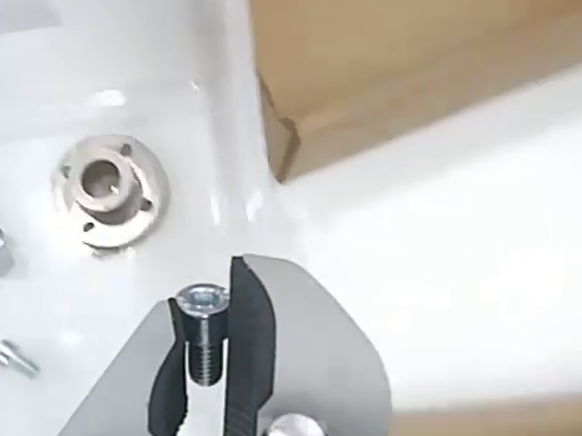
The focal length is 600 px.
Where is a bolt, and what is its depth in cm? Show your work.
Pixel: (205, 333)
Edge pixels: (195, 284), (218, 380)
Size in pixels = sqrt((218 - 195)**2 + (380 - 284)**2) = 99 px
Actual size ~ 2.0 cm
Depth = focal length * actual size / size in pixels = 600 * 2.0 / 99 = 12.1 cm
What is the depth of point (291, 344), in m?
0.097
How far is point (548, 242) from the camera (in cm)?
29.5
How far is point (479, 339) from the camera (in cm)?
29.0
